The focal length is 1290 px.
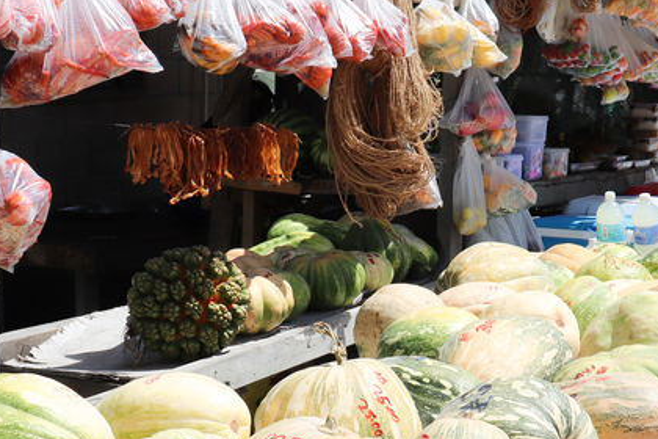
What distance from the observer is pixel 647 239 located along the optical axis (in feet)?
23.1

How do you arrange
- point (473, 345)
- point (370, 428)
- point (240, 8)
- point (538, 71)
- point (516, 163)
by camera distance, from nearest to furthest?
point (370, 428) < point (473, 345) < point (240, 8) < point (516, 163) < point (538, 71)

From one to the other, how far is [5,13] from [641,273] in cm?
260

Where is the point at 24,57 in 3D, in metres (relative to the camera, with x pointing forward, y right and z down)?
(3.79, -0.86, -0.45)

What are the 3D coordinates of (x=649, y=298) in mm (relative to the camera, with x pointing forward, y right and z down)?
(3754, 947, 232)

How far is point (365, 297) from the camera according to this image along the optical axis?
6034 mm

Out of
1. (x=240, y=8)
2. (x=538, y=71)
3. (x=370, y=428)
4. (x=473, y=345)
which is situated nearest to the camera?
(x=370, y=428)

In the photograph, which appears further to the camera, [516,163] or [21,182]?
[516,163]

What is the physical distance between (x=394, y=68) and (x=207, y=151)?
2.76ft

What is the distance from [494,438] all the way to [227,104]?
4.04 m

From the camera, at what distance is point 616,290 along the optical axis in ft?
14.1

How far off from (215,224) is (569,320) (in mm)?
3332

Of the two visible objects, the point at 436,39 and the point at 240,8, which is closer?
the point at 240,8

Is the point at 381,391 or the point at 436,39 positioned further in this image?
the point at 436,39

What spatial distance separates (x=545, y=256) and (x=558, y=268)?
0.51 m

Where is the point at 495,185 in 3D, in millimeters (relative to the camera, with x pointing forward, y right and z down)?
(6626, 859, -173)

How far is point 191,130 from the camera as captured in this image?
5247 mm

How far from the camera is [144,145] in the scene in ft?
16.6

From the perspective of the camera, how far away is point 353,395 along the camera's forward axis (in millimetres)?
2918

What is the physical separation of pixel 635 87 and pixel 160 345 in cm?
745

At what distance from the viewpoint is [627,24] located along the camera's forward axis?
7620 mm

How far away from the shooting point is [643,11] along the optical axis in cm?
668

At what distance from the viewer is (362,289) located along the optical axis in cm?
577
